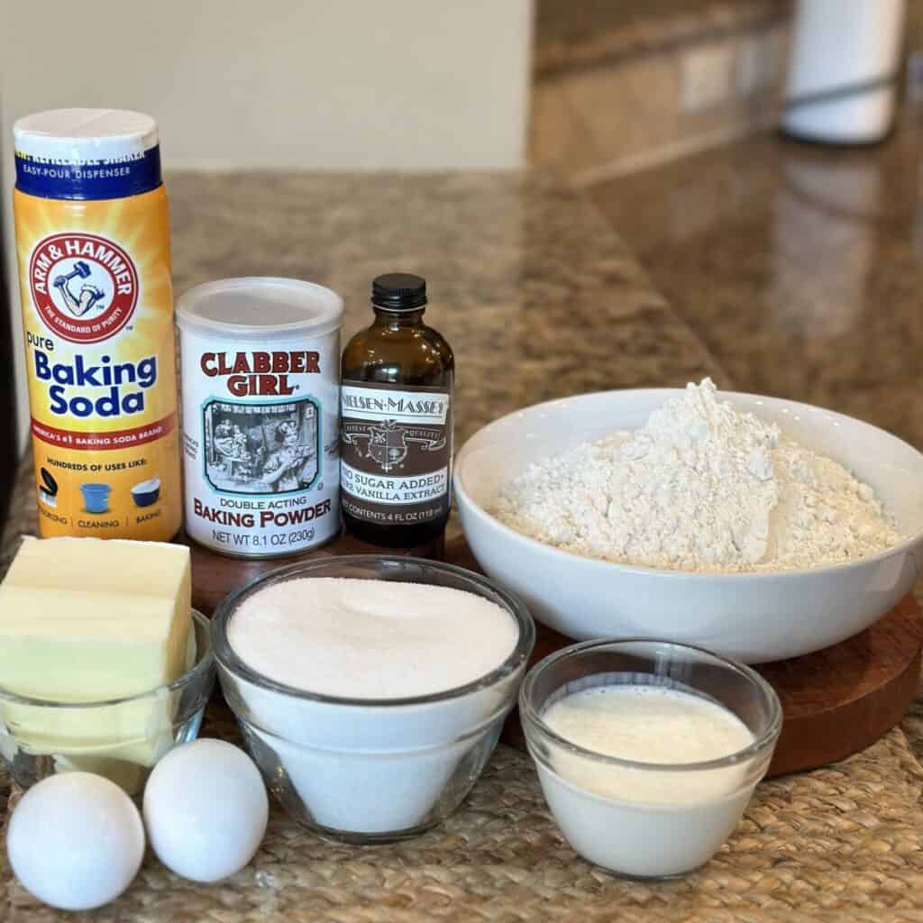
In the real world, how wide is the brown vanilla extract bottle? Report lengths in millimeters.
Answer: 47 mm
In the real world, how long is the baking powder canister lid seen at [260, 307]? Report lengths in millimeters.
Answer: 73 mm
Held next to each other, which is bigger, the baking soda shaker lid seen at [86, 153] or the brown vanilla extract bottle?
Answer: the brown vanilla extract bottle
Please compute the straight-line distance between the baking soda shaker lid seen at [86, 153] and the baking powder canister lid seen at [260, 307]. Report lengths in millimeters.
Answer: 127 mm
Could you estimate how far the baking powder canister lid seen at [260, 307] is from the camera? Report lengths in millimeters.
Answer: 922 mm
